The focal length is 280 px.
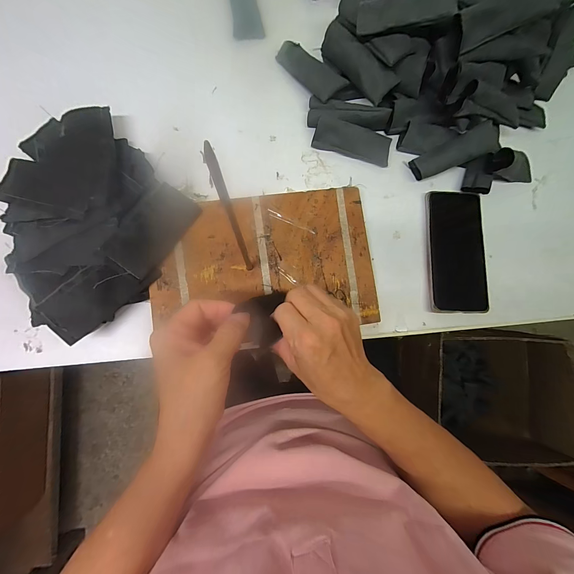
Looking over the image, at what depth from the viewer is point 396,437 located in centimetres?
23.7

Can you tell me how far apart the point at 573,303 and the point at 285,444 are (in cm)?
43.6

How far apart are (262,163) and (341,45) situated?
168 millimetres

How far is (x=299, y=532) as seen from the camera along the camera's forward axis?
19.9 centimetres

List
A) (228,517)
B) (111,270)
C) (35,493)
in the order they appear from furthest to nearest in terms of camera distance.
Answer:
(35,493), (111,270), (228,517)

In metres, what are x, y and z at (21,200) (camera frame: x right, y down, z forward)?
(-0.305, -0.100, 0.321)

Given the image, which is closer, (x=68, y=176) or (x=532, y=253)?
(x=68, y=176)

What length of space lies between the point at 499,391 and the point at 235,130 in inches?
39.58

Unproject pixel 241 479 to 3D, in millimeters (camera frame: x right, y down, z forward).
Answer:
(-41, 176, 254)

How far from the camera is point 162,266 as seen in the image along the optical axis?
0.33 m

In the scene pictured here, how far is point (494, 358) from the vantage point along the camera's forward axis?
0.86 meters

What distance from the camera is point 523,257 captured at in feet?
1.30

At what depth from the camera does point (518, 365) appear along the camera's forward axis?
0.81 metres

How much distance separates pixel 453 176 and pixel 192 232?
362 mm

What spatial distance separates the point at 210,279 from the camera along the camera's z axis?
335mm

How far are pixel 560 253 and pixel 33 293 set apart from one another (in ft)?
2.17

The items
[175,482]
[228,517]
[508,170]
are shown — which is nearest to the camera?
[175,482]

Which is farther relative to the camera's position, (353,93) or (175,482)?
(353,93)

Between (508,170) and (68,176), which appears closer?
(68,176)

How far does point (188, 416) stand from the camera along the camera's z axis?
19.1 centimetres

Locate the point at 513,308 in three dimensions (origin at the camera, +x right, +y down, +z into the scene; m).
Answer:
(0.312, 0.030, 0.385)

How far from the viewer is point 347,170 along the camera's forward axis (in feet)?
1.24

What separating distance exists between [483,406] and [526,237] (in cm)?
71.0
